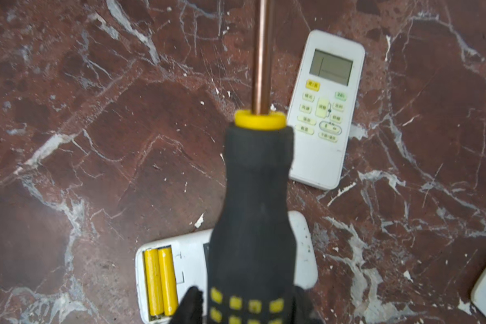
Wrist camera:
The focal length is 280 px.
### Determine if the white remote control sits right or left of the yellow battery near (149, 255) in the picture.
right

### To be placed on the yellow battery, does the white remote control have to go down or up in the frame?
down

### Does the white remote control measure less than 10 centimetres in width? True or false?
true

